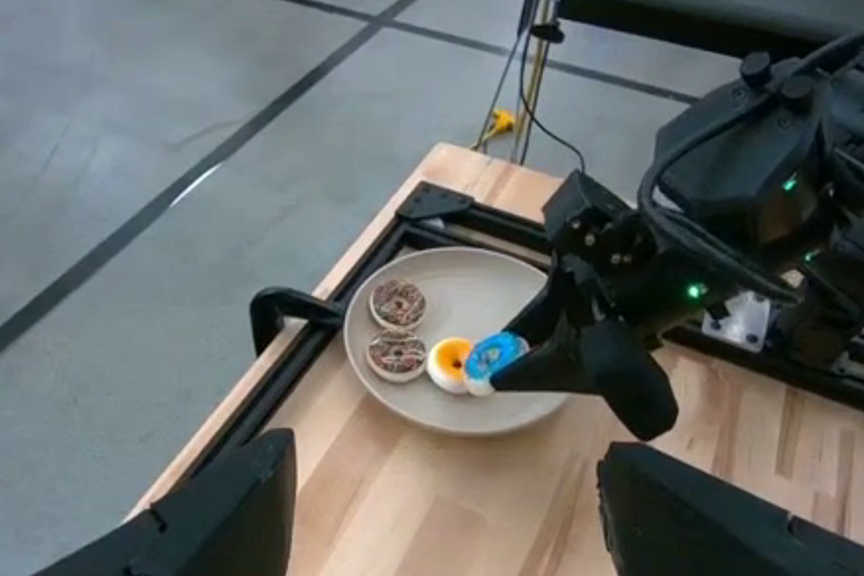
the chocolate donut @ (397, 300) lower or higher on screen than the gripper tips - higher
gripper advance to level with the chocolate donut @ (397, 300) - 0.433m
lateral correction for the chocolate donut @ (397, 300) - left
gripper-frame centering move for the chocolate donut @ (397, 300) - left: 0.011m / down: 0.093m
